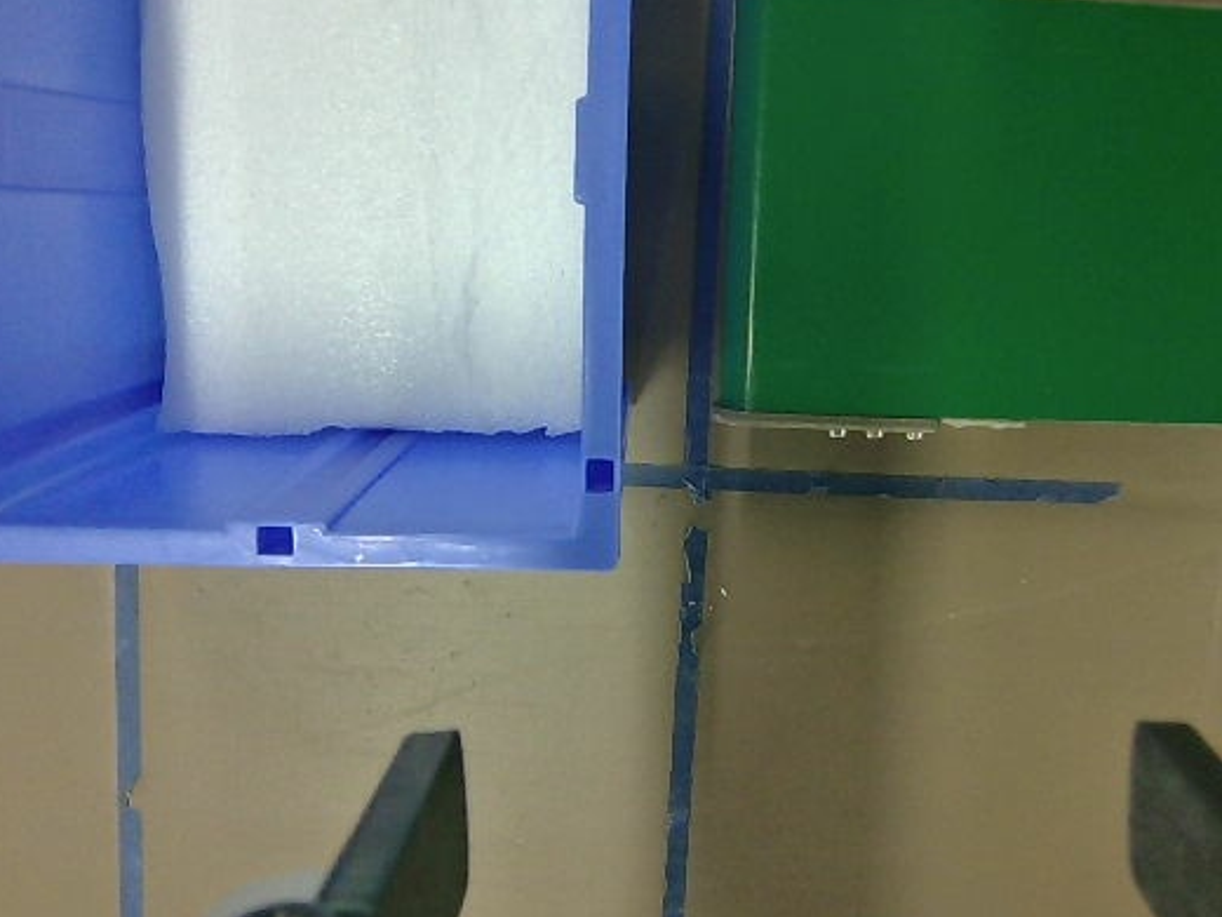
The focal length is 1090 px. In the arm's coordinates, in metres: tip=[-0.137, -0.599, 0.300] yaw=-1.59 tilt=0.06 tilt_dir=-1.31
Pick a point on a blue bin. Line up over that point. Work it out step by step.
Blue bin: at (64, 473)
Going straight down, the gripper lands at: (698, 428)
Error right in the picture: about -0.215 m
Error up in the picture: about 0.006 m, ignoring height (the point only appears below the landing spot because of the viewpoint)
Picture right, in the arm's axes = (cos(yaw), sin(yaw)) = (cos(-1.59), sin(-1.59)) = (-0.019, -1.000)
Picture up, in the arm's axes = (-sin(yaw), cos(yaw)) = (1.000, -0.019)
Move = error right * picture right + error up * picture up = -0.215 * (-0.019, -1.000) + 0.006 * (1.000, -0.019) = (0.010, 0.215) m
New position = tip + move = (-0.137, -0.599) + (0.010, 0.215) = (-0.127, -0.384) m
Length of the move = sqrt(0.010^2 + 0.215^2) = 0.215 m
Already lined up (within 0.02 m)? 0.215 >= 0.02, so no
